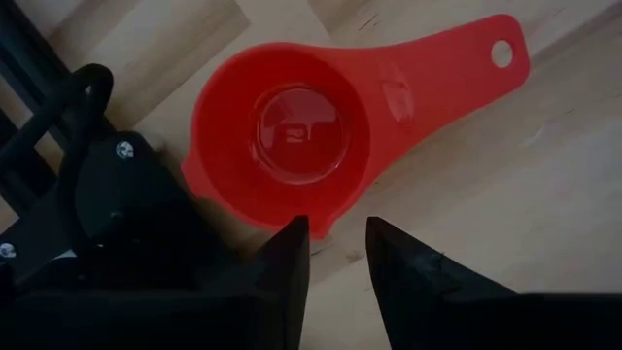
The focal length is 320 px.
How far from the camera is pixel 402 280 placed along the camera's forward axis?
0.077 meters

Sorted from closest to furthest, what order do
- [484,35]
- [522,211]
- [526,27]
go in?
[484,35] < [526,27] < [522,211]

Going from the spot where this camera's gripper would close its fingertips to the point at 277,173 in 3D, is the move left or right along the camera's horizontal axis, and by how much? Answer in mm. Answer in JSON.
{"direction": "left", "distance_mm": 29}

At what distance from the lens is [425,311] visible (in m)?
0.066

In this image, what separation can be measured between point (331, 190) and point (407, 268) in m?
0.077

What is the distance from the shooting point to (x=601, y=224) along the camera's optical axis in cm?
16.2

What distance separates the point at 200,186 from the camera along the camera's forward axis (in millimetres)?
138

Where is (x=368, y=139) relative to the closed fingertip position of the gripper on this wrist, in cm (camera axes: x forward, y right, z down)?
(1.4, 1.2, -3.4)

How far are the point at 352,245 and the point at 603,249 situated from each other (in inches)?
5.19

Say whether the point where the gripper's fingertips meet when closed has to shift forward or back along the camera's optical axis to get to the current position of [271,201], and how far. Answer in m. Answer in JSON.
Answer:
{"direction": "forward", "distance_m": 0.040}

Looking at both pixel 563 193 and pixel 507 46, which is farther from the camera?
pixel 563 193

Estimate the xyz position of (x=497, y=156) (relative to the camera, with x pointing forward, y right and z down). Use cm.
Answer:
(16.0, 9.5, -1.1)

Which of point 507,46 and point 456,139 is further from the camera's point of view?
point 456,139

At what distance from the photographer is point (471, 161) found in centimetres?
16.3

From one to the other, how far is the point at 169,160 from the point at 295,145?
3.14 inches

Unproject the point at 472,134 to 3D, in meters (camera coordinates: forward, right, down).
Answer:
(0.160, 0.081, -0.022)

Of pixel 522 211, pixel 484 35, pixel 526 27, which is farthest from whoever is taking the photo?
pixel 522 211

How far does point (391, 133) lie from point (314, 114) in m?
0.052

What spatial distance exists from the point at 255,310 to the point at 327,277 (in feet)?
0.527

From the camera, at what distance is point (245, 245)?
19.3 cm

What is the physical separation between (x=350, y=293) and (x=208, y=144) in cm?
12.3

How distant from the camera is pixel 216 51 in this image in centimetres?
16.8

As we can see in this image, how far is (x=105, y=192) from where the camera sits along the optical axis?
16.4 centimetres

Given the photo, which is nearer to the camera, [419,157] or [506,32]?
[506,32]

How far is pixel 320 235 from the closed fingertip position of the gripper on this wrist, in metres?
0.023

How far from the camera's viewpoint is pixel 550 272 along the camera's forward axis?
0.564 ft

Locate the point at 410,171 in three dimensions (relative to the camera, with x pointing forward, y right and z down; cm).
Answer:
(16.9, 5.2, -0.4)
